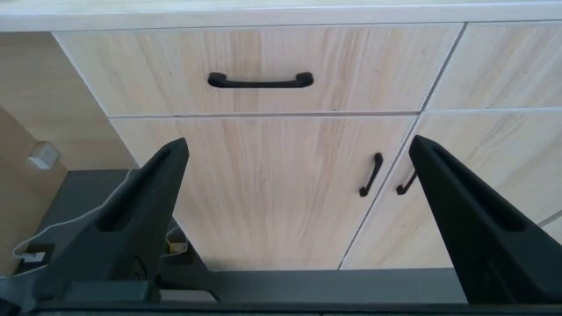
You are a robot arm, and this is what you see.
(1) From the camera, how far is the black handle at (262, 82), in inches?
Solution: approx. 14.4 in
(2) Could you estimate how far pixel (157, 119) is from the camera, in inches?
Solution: approx. 17.0 in
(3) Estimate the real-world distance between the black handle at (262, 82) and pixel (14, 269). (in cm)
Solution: approx. 133.9 cm
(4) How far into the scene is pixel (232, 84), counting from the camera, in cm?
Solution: approx. 36.3 cm
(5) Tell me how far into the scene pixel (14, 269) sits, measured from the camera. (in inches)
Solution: approx. 43.1 in
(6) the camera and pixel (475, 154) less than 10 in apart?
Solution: no
